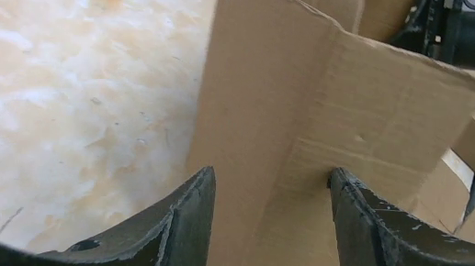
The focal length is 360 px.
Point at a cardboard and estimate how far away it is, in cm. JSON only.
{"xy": [305, 97], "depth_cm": 13.5}
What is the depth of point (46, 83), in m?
0.26
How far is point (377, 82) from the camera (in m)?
0.13
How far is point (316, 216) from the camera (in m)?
0.16
